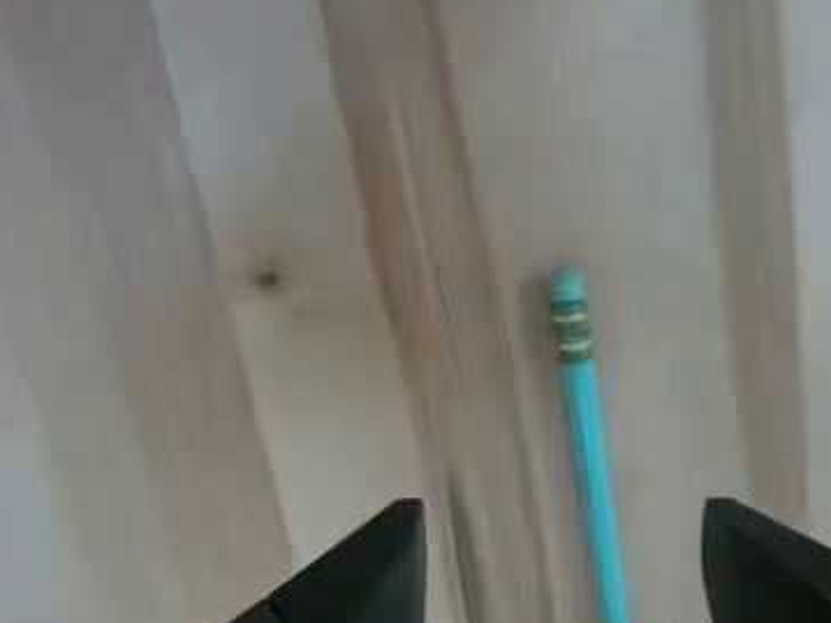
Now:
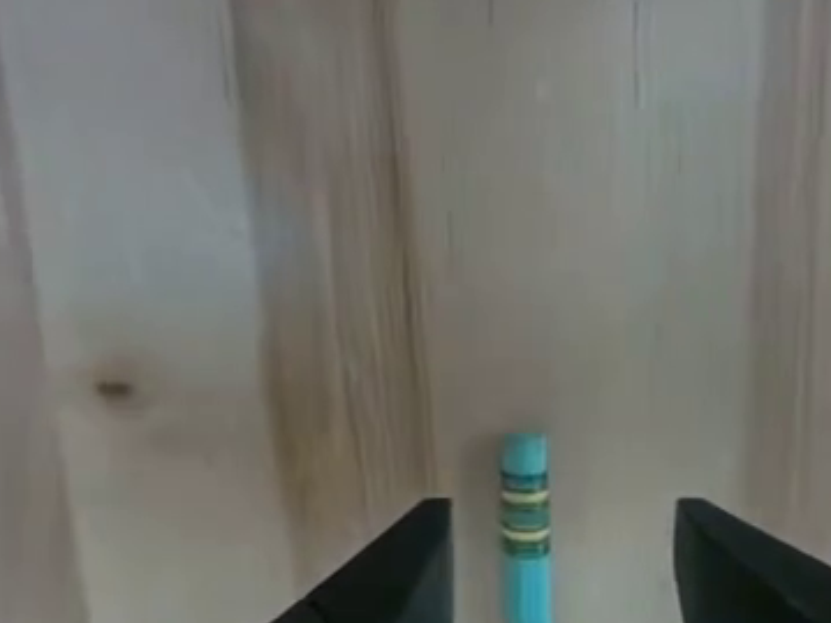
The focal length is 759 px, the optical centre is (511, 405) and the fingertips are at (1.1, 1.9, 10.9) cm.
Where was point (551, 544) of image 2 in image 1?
[594, 352]
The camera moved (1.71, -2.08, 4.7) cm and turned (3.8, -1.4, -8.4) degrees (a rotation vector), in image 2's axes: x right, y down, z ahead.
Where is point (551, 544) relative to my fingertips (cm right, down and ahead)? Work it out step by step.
Same point in image 1: (594, 352)
Lens distortion: small
With the camera's turn undone = (594, 352) rotated by (-3.8, 1.4, 8.4) degrees = (616, 416)
Disparity in y = 416 − 544 = -128 px
Pixels from centre = 416 − 405 = 11 px
Depth = (focal length × move down − pixels from centre × move ahead) / disparity = (759 × (-2.08) − 11 × 4.7) / (-128) = (-1578.72 − 51.7) / (-128) = -1630.42 / (-128) = 12.7 cm
Right of the camera = (x − centre x) × depth / focal length = (551 − 511) × 12.7 / 759 = 0.7 cm
Down from the camera = (y − centre y) × depth / focal length = (544 − 405) × 12.7 / 759 = 2.3 cm
Offset = (right, down, depth) − fingertips = (0.7, 2.3, 12.7) − (1.1, 1.9, 10.9) = (-0.4, 0.4, 1.8) cm
Between the fingers? no
